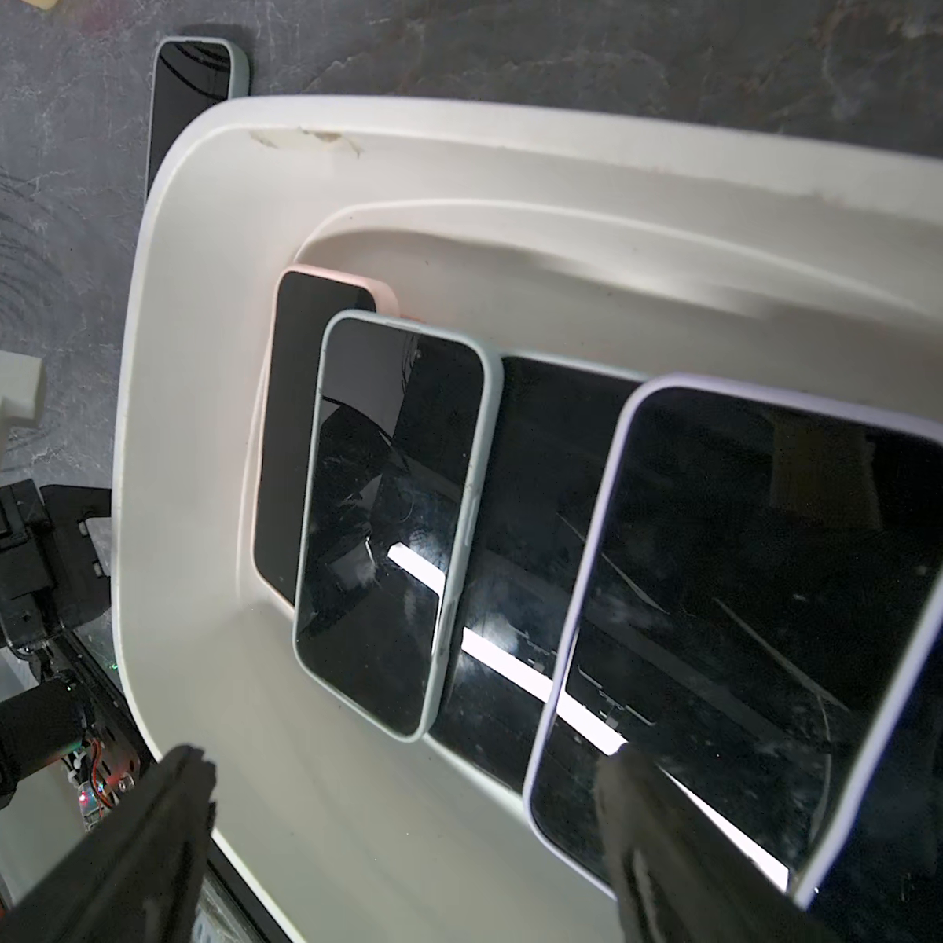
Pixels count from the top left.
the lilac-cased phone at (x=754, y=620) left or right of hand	right
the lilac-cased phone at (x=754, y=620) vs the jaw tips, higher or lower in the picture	higher
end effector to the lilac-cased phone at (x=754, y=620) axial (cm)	4.3
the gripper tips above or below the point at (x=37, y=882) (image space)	above
